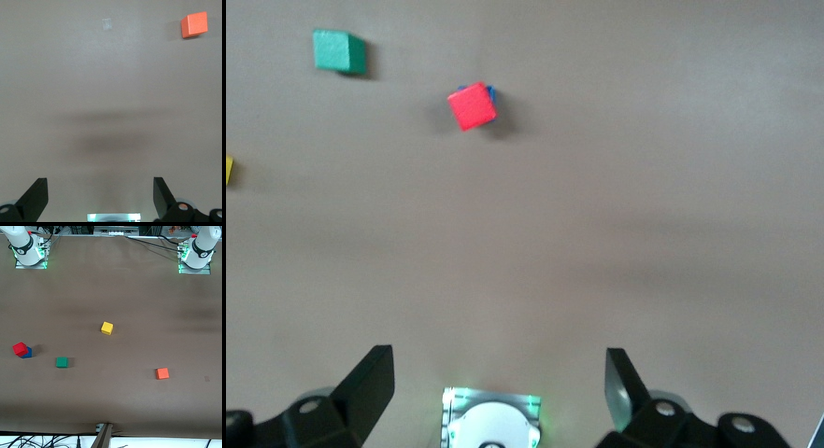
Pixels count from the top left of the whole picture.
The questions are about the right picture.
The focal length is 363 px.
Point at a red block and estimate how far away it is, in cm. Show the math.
Location: (471, 106)
Endpoints: (464, 88), (481, 124)
Apparent size = √((481 - 464)² + (124 - 88)²) = 40 px
True size ≈ 4.9 cm
Depth = focal length × true size / apparent size = 363 × 4.9 / 40 = 44.5 cm
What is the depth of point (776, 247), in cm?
62.6
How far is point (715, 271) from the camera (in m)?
0.64
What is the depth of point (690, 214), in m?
0.61
